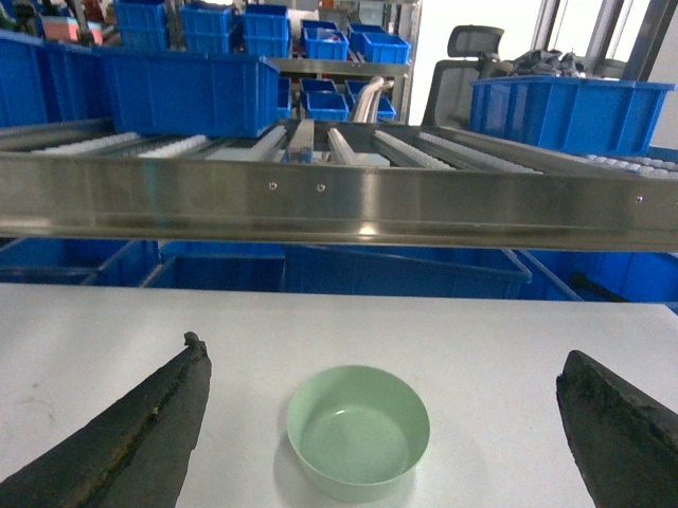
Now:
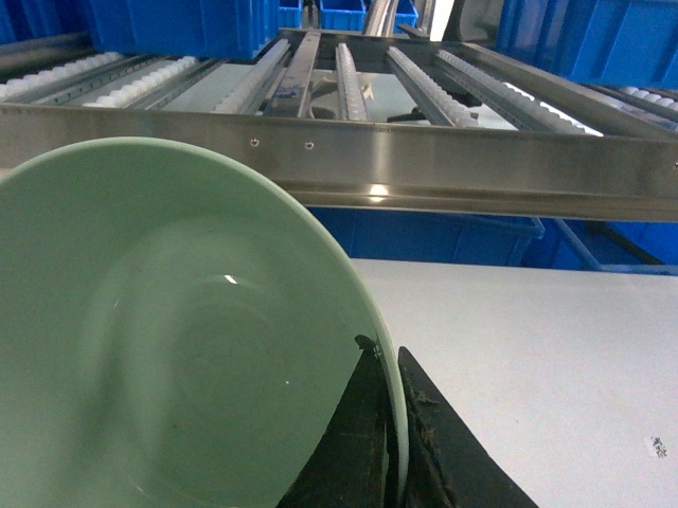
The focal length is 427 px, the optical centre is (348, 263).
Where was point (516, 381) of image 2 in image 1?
[524, 393]
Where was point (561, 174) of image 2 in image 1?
[541, 209]
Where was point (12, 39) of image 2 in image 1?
[44, 121]
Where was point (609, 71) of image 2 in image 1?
[570, 141]
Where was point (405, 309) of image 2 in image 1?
[412, 336]
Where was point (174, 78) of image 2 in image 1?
[188, 150]
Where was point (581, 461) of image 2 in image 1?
hidden
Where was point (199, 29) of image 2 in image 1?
[211, 112]
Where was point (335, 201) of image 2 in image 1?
[343, 238]
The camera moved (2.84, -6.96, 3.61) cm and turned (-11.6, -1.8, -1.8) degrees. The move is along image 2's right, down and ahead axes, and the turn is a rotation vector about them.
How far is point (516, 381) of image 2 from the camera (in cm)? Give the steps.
In image 1: (524, 393)
Lens distortion: small
Corrected for the turn = (524, 393) rotated by (11.6, 1.8, 1.8) degrees = (530, 309)
Disparity in y = 309 - 381 = -72 px
Pixels from centre = 309 - 263 = 46 px
Depth = (focal length * move down - pixels from centre * move ahead) / disparity = (427 * (-6.96) - 46 * 3.61) / (-72) = (-2971.92 - 166.06) / (-72) = -3137.98 / (-72) = 43.6 cm
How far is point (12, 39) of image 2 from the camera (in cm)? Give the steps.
In image 1: (44, 121)
Lens distortion: small
Corrected for the turn = (44, 121) rotated by (11.6, 1.8, 1.8) degrees = (42, 11)
Disparity in x = 42 - 12 = 30 px
Pixels from centre = 42 - 348 = -306 px
Depth = (focal length * move right - pixels from centre * move ahead) / disparity = (427 * 2.84 - (-306) * 3.61) / 30 = (1212.68 - (-1104.66)) / 30 = 2317.34 / 30 = 77.2 cm
